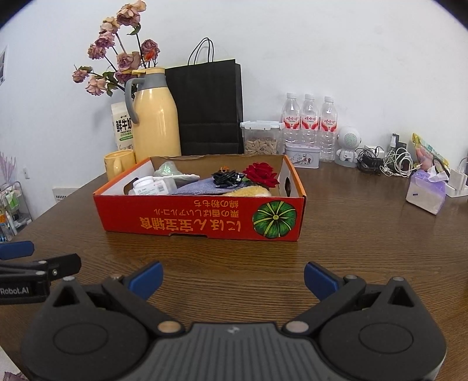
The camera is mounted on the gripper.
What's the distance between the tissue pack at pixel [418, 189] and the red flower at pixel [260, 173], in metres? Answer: 0.397 metres.
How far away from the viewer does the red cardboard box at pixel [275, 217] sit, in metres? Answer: 0.288 metres.
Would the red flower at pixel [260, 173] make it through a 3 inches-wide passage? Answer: Yes.
